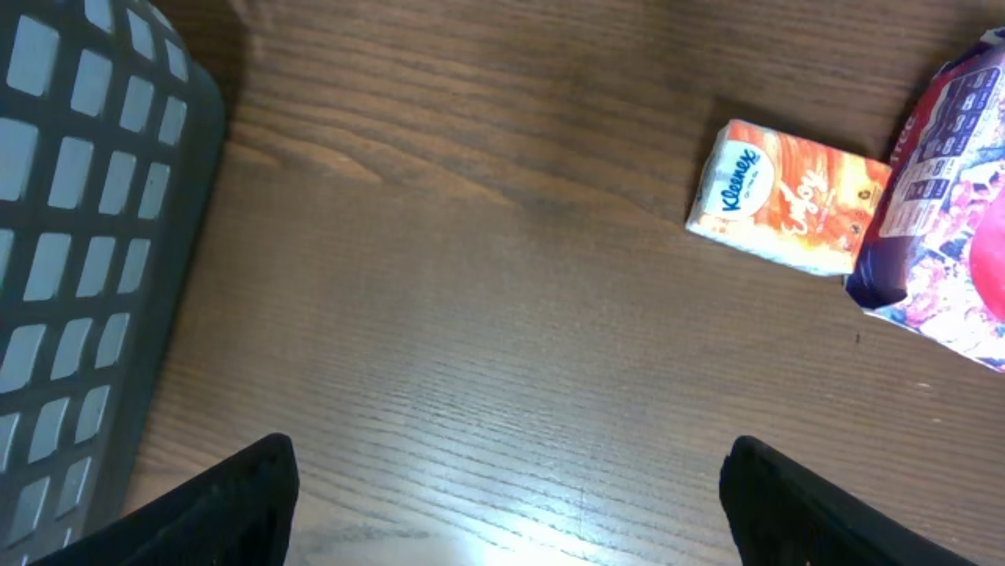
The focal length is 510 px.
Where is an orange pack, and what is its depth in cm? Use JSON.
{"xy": [790, 194], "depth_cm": 22.9}
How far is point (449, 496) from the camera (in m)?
0.277
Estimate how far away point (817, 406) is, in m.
0.256
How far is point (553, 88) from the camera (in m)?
0.270
